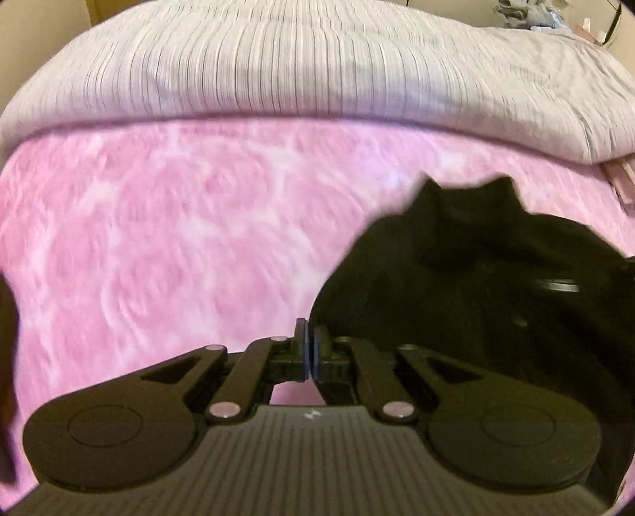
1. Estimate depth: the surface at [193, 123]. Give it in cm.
It's roughly 38.6 centimetres from the lens.
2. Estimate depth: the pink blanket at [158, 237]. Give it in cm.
It's roughly 29.2 centimetres from the lens.
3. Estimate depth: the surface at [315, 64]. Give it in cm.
It's roughly 36.9 centimetres from the lens.
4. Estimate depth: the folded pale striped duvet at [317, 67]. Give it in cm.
It's roughly 37.0 centimetres from the lens.
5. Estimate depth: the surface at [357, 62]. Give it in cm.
It's roughly 37.6 centimetres from the lens.
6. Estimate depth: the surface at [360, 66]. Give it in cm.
It's roughly 37.8 centimetres from the lens.
